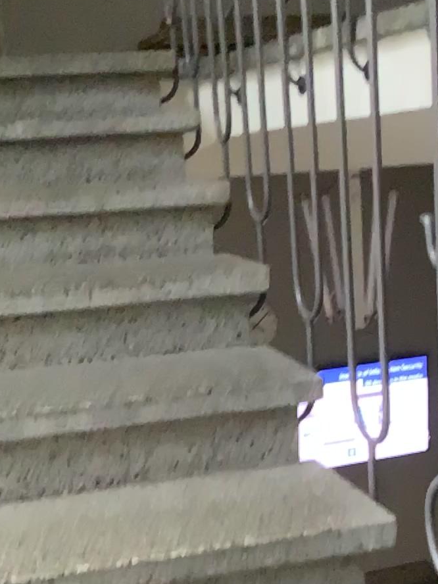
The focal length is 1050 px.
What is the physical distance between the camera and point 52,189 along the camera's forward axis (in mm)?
2408

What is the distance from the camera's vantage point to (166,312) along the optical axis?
2.11m

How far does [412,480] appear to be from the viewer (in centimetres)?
155

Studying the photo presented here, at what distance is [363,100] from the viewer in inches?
101

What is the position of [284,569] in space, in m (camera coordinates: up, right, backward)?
(-0.41, 0.10, -1.53)

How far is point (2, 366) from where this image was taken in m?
1.88

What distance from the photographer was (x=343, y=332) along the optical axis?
1750 mm

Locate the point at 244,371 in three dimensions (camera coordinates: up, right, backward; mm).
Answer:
(-137, 45, -1793)

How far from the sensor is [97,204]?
2.36 m

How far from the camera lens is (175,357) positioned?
5.94ft

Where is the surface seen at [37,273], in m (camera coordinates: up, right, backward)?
(0.04, -0.36, -2.09)

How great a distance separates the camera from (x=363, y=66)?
7.65ft
